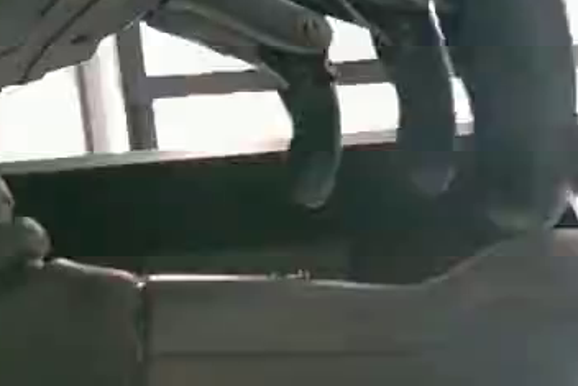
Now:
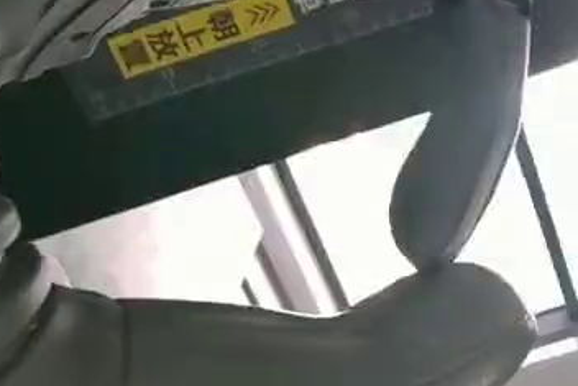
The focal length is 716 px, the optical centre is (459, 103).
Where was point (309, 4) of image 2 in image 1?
hidden
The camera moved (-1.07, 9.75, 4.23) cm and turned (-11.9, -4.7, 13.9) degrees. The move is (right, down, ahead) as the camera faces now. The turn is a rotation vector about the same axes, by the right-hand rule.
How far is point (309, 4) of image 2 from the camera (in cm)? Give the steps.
Match in image 1: hidden, so can't triangulate
Estimated depth ≈ 31.5 cm
